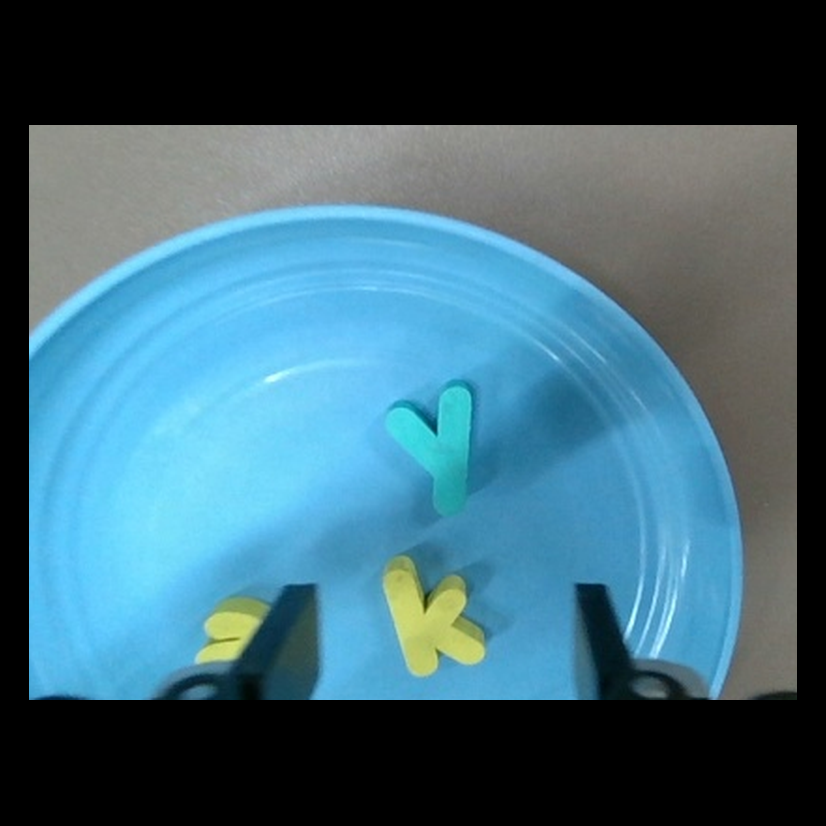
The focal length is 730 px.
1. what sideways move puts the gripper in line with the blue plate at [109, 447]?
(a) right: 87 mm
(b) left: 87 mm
b
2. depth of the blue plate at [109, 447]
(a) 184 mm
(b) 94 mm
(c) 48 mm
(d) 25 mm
a
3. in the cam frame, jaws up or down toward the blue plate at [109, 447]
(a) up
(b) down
a
